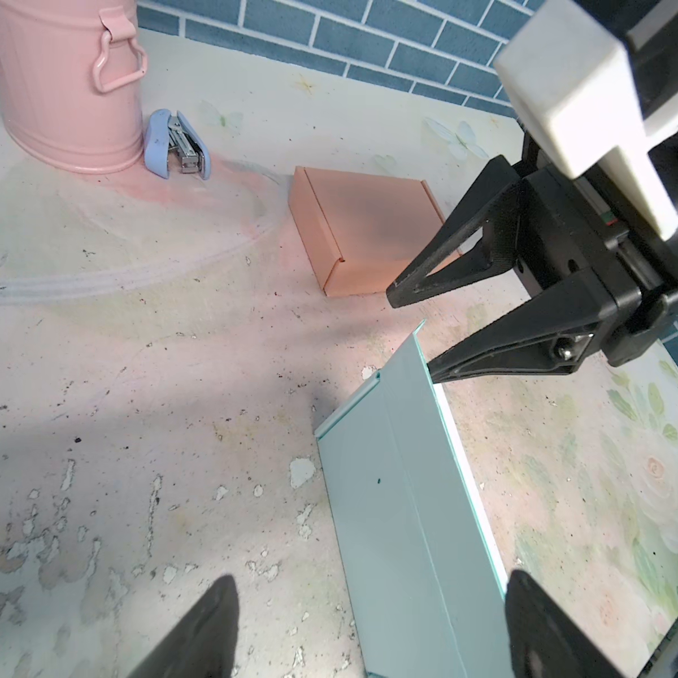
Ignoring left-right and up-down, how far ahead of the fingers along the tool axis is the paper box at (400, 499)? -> About 8.6 centimeters.
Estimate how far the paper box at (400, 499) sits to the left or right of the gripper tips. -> Roughly 1.8 centimeters to the right for the paper box at (400, 499).
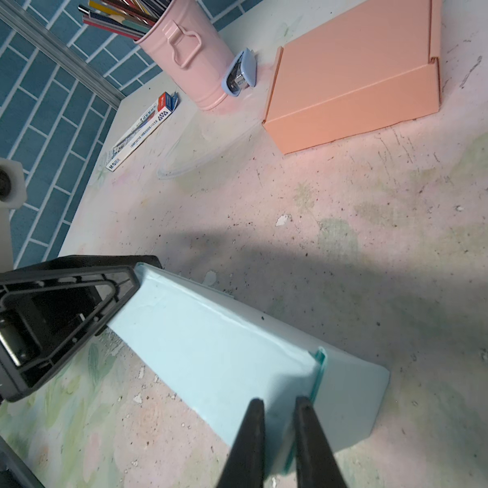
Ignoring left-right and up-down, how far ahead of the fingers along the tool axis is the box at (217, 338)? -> About 3.4 centimeters.
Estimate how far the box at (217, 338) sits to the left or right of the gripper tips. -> Roughly 2.5 centimeters to the left for the box at (217, 338).
